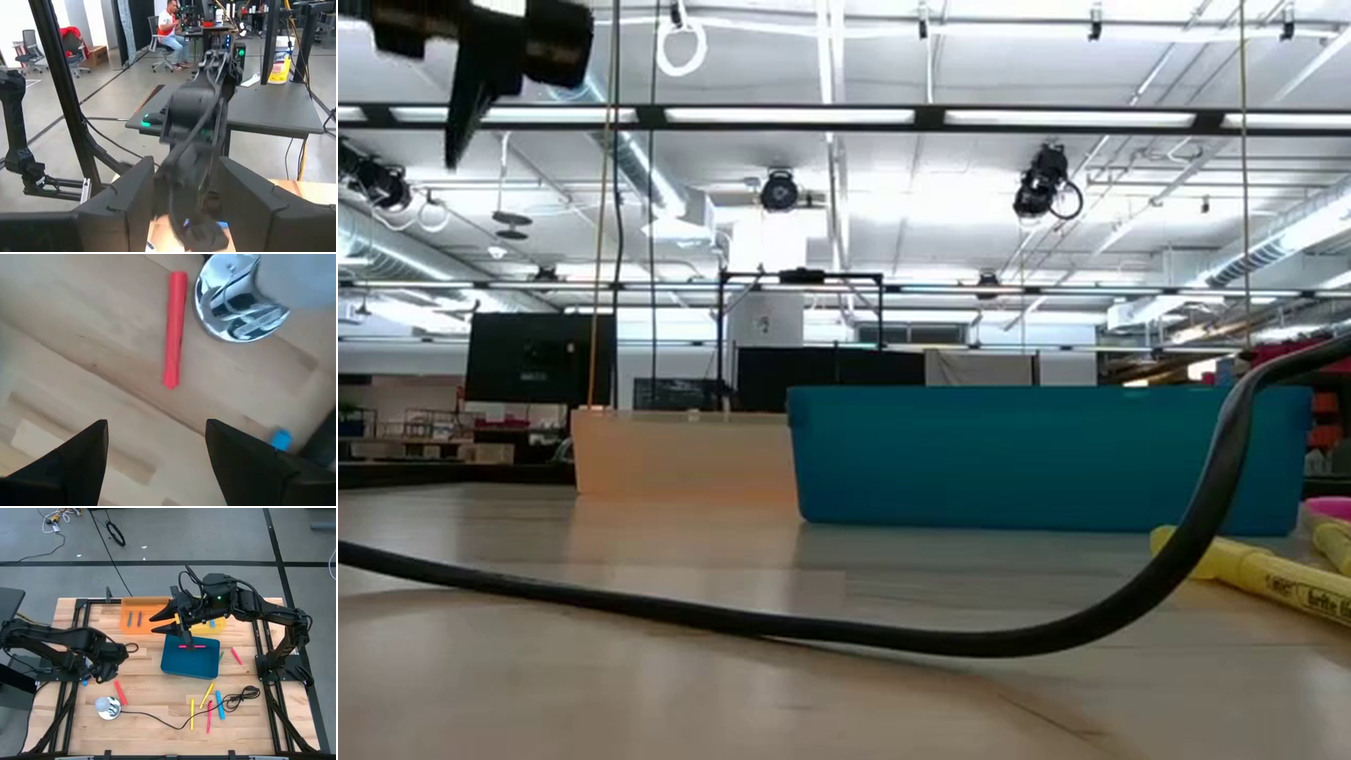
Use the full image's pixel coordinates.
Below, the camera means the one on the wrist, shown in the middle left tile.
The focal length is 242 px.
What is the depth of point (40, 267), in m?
0.267
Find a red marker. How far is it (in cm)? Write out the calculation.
Position in the image: (175, 330)
Edges: (171, 388), (178, 272)
Span in the image = sqrt((178 - 171)^2 + (388 - 272)^2) = 116 px
Actual span ≈ 12.0 cm
Depth = focal length * actual span / span in the image = 242 * 12.0 / 116 = 25.0 cm
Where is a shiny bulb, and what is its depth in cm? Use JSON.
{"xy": [247, 295], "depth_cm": 22.8}
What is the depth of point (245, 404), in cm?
27.8
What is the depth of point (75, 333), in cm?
27.8
